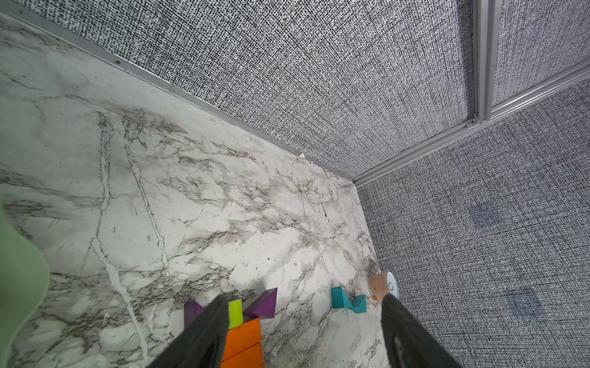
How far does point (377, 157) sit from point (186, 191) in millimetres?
665

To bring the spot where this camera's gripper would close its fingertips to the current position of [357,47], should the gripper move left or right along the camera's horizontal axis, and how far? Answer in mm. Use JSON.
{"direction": "right", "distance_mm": 112}

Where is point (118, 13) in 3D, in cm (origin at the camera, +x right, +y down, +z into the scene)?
(-24.5, -22.0, 27.9)

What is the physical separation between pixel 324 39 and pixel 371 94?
194mm

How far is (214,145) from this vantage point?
14.66 inches

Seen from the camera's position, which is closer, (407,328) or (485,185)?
(407,328)

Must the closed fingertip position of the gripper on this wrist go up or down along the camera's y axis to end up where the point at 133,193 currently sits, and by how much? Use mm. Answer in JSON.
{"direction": "up", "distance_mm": 44}

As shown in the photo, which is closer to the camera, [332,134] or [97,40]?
[97,40]

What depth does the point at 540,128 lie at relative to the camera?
0.581 m

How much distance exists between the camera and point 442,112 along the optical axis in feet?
2.029

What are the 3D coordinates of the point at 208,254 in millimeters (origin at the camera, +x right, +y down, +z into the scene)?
(-131, 92, 297)

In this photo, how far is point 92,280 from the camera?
202 mm

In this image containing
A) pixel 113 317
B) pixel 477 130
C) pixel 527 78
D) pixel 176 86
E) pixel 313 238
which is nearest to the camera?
pixel 113 317

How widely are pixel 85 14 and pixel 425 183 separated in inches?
34.55

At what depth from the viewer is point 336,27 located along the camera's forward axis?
0.362 meters

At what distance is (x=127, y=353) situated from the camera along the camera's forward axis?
0.663ft

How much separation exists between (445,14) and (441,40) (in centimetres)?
5.1

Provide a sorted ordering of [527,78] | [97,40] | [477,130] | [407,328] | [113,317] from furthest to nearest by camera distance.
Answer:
1. [477,130]
2. [527,78]
3. [97,40]
4. [113,317]
5. [407,328]

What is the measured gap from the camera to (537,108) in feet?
1.945

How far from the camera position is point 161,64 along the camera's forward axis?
1.116 feet

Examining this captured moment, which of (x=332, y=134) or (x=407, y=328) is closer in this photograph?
(x=407, y=328)

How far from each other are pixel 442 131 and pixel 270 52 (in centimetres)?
63.1

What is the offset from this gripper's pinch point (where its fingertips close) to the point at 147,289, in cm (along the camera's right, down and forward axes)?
(-17.1, 5.8, 13.6)

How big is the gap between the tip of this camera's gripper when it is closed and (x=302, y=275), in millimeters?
354

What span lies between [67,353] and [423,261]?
0.801 m

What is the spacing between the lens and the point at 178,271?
260mm

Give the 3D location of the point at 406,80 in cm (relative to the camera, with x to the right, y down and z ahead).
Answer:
(25.3, -23.9, 49.1)
